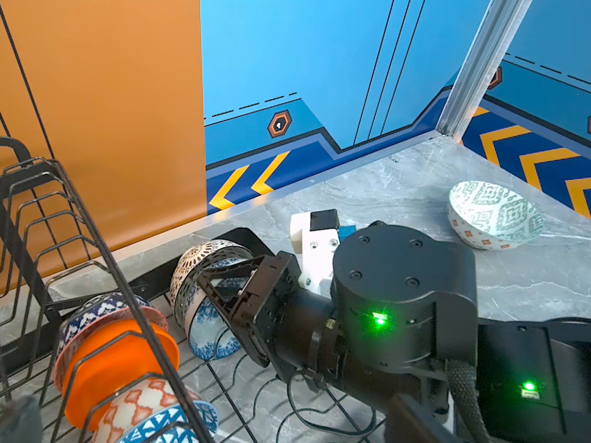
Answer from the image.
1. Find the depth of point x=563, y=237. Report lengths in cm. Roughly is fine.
Looks like 66 cm.
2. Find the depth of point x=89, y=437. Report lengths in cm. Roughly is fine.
Looks like 33 cm.
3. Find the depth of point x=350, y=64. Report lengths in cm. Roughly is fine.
Looks like 60 cm.
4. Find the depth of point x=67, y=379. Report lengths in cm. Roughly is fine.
Looks like 28 cm.
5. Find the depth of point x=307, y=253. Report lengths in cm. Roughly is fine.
Looks like 33 cm.
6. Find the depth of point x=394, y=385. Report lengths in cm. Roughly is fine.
Looks like 24 cm.
